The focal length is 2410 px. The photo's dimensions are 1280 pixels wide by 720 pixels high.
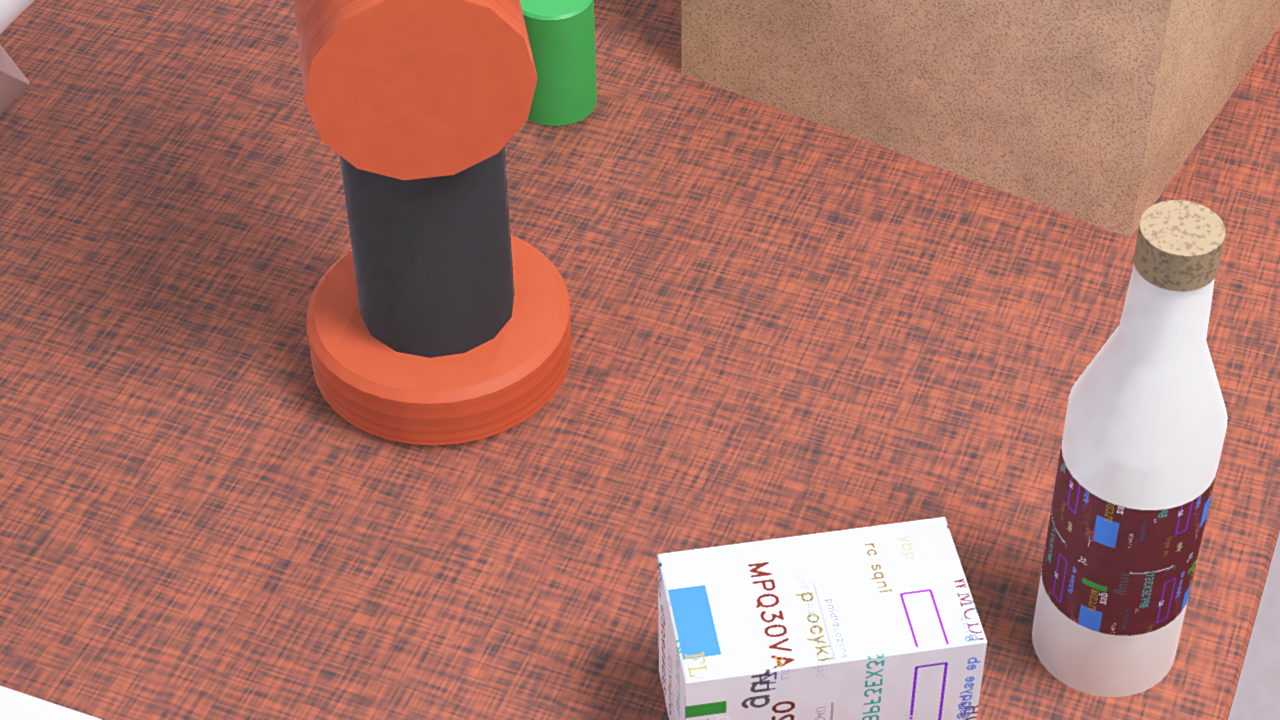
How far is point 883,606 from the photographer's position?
0.934m

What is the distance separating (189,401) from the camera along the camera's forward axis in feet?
3.691

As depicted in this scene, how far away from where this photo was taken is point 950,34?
1.180m

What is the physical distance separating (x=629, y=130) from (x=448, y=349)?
0.222 meters

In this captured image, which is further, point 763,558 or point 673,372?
point 673,372

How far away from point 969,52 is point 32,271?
0.473 meters

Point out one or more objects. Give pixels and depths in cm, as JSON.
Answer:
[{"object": "cylinder", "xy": [562, 59], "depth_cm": 123.5}, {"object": "box", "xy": [821, 628], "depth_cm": 92.6}]

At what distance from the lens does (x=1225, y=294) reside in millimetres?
1168

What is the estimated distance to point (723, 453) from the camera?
3.598ft

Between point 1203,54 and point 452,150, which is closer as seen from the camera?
point 452,150

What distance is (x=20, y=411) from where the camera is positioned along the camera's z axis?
1122 millimetres

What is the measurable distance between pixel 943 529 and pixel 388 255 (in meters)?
0.274

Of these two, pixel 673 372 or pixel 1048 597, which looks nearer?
pixel 1048 597

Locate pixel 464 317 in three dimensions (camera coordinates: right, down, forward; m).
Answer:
(-0.079, -0.019, 1.081)

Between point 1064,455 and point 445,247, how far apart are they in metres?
0.288

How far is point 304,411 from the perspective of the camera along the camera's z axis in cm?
111.9

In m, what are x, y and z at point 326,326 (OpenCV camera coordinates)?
(-0.144, -0.015, 1.109)

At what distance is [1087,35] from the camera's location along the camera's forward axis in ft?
3.724
